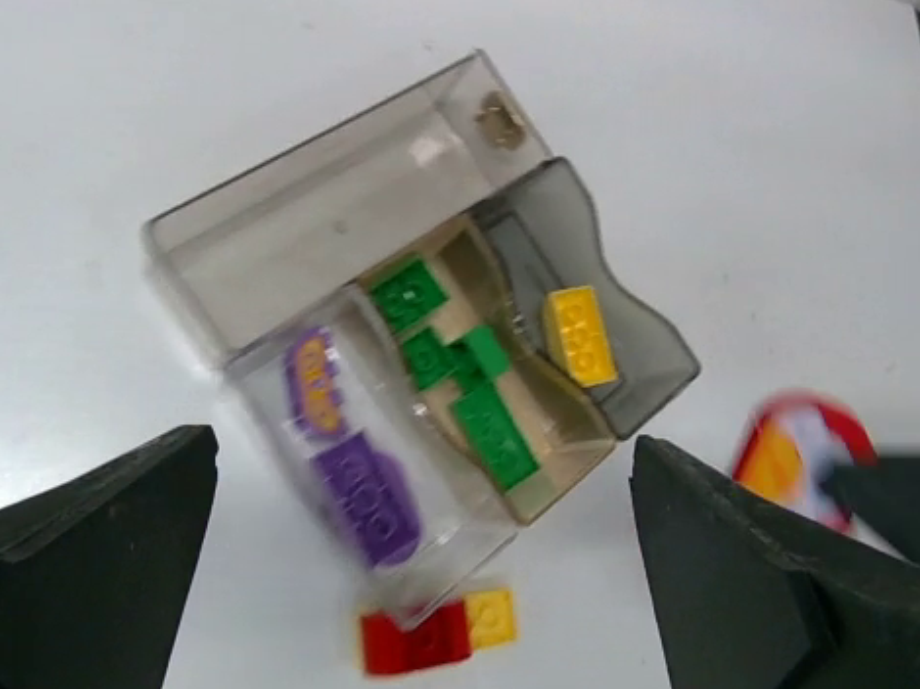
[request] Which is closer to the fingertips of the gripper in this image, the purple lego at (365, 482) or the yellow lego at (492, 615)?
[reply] The purple lego
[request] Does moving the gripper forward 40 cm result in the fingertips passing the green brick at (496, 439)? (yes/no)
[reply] Yes
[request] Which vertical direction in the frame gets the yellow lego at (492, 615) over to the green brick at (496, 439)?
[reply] Up
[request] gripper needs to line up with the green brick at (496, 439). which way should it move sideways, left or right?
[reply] Right
